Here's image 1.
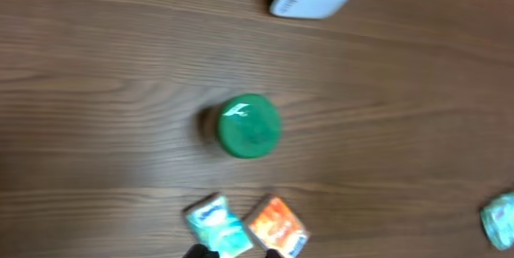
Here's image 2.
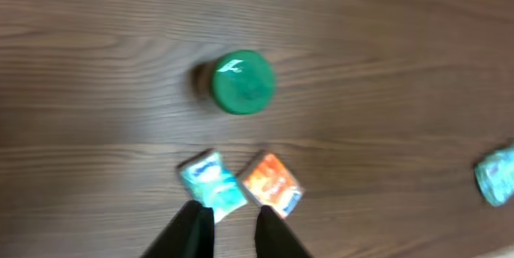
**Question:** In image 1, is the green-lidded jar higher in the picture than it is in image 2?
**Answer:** no

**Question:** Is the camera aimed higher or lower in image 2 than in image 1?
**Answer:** lower

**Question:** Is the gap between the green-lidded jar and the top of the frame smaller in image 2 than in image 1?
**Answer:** yes

